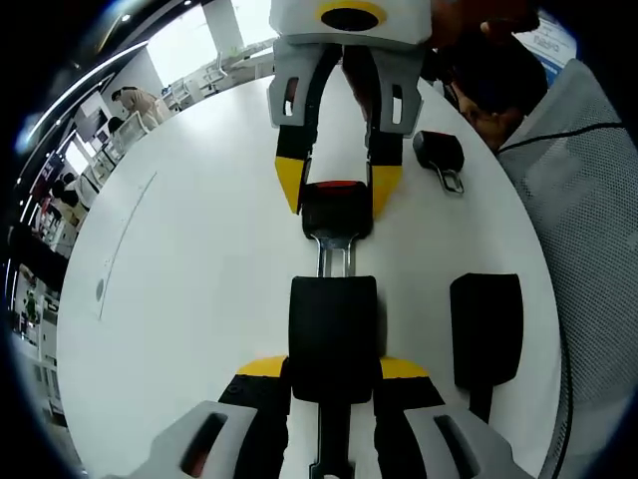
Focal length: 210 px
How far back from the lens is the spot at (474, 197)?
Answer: The depth is 17.4 cm.
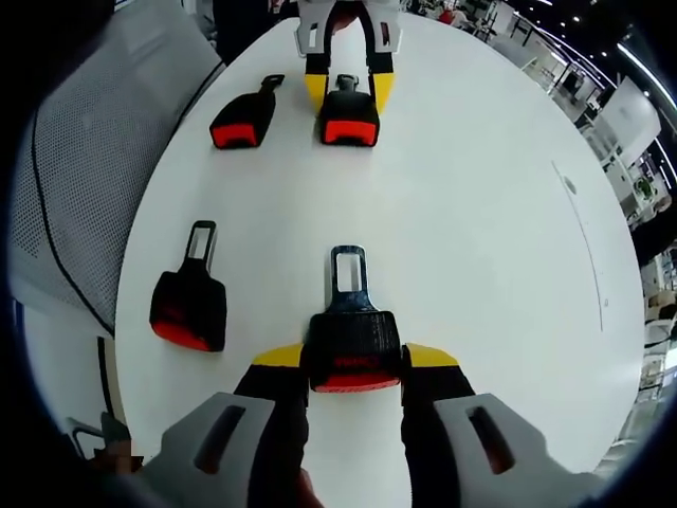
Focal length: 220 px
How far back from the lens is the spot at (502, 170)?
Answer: The depth is 22.5 cm.
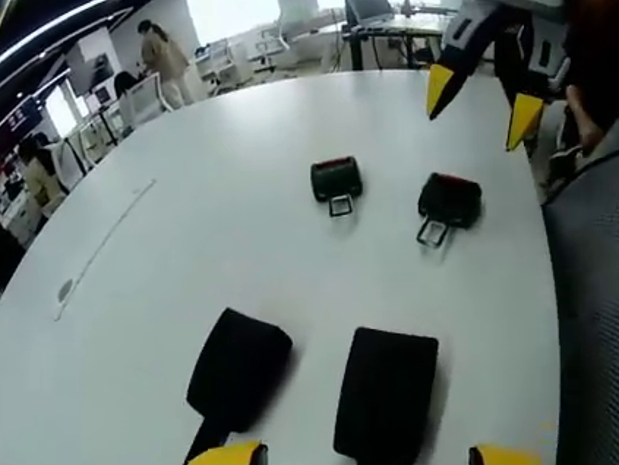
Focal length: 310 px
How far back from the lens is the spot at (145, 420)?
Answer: The depth is 19.2 cm.
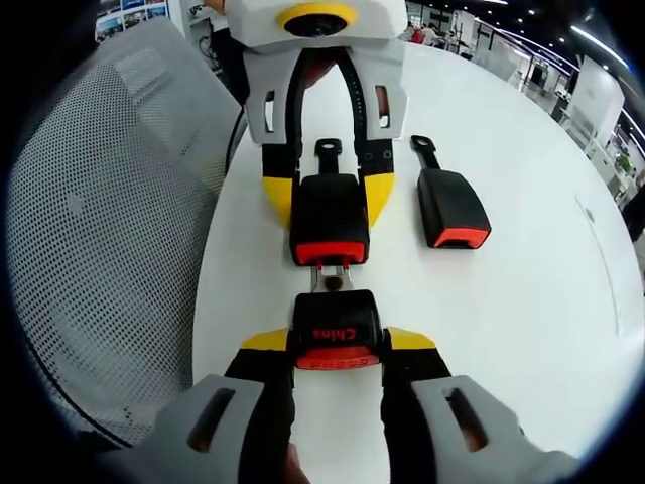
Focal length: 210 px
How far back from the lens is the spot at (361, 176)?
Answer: The depth is 14.0 cm.
